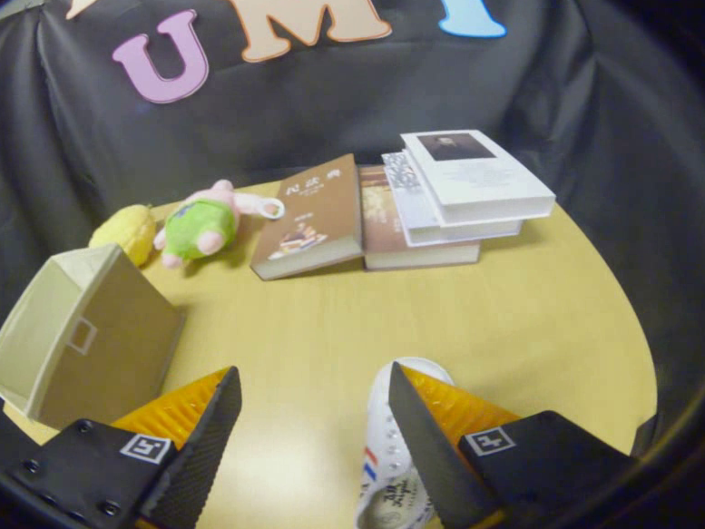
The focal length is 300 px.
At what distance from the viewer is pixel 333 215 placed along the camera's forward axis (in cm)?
43.4

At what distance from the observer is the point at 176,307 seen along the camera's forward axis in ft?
1.409

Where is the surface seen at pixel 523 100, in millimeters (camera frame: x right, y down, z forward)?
(446, -460, 543)

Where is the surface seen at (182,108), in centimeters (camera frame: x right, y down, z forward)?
(-47.1, -51.9, 63.9)

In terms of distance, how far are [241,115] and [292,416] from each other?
2.641 ft

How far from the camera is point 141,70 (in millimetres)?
509

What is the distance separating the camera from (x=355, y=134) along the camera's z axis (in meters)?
0.720

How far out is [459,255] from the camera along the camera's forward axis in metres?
0.401

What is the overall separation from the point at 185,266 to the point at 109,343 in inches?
10.87

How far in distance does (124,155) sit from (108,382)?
2.906 ft

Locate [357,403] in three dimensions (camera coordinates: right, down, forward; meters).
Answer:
(0.010, 0.175, 0.296)

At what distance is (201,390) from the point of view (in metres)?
0.107

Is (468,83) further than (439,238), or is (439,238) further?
(468,83)

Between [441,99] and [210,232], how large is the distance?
63.3cm

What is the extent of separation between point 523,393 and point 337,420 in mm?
213

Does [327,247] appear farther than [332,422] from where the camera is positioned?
Yes

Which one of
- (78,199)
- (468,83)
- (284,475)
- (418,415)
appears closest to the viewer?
(418,415)

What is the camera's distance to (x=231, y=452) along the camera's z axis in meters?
0.258

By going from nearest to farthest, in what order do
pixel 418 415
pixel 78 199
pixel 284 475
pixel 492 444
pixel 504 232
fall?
1. pixel 492 444
2. pixel 418 415
3. pixel 284 475
4. pixel 504 232
5. pixel 78 199

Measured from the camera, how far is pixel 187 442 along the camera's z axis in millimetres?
69

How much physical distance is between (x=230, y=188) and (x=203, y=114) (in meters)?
0.322

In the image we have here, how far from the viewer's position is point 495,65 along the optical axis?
1.626 feet

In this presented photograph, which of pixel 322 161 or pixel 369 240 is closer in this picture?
pixel 369 240
